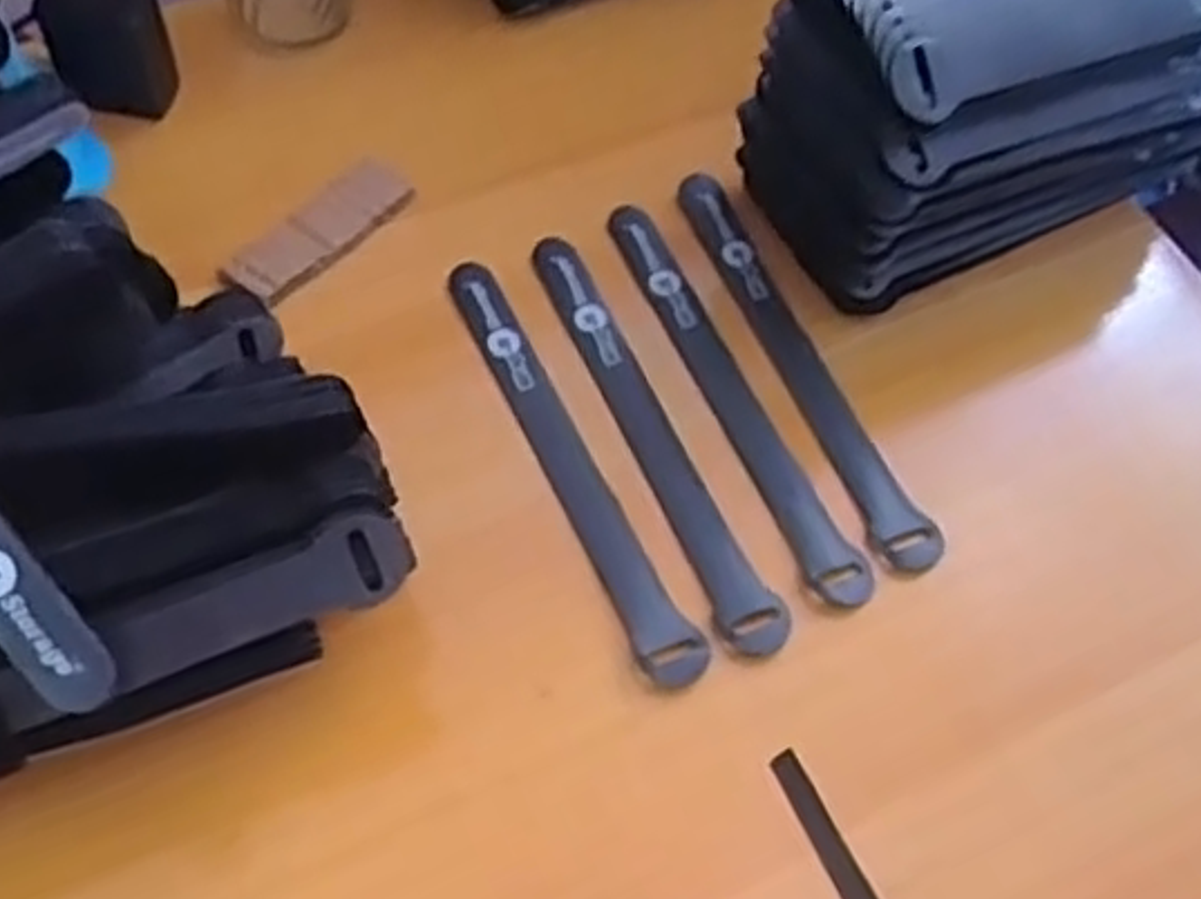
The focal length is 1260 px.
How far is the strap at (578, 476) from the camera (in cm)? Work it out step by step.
Endpoints: (450, 272), (690, 683)
Actual size ~ 18.1 cm
Size in the image = sqrt((690 - 450)**2 + (683 - 272)**2) = 476 px
Depth = focal length * actual size / size in the image = 1260 * 18.1 / 476 = 47.9 cm
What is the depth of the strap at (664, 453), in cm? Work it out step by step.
Endpoints: (533, 248), (773, 653)
Actual size ~ 18.2 cm
Size in the image = sqrt((773 - 533)**2 + (653 - 248)**2) = 471 px
Depth = focal length * actual size / size in the image = 1260 * 18.2 / 471 = 48.7 cm
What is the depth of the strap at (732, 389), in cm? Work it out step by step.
Endpoints: (610, 215), (858, 604)
Actual size ~ 18.3 cm
Size in the image = sqrt((858 - 610)**2 + (604 - 215)**2) = 461 px
Depth = focal length * actual size / size in the image = 1260 * 18.3 / 461 = 50.0 cm
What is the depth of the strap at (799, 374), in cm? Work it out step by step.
Endpoints: (682, 181), (930, 570)
Actual size ~ 18.7 cm
Size in the image = sqrt((930 - 682)**2 + (570 - 181)**2) = 461 px
Depth = focal length * actual size / size in the image = 1260 * 18.7 / 461 = 51.1 cm
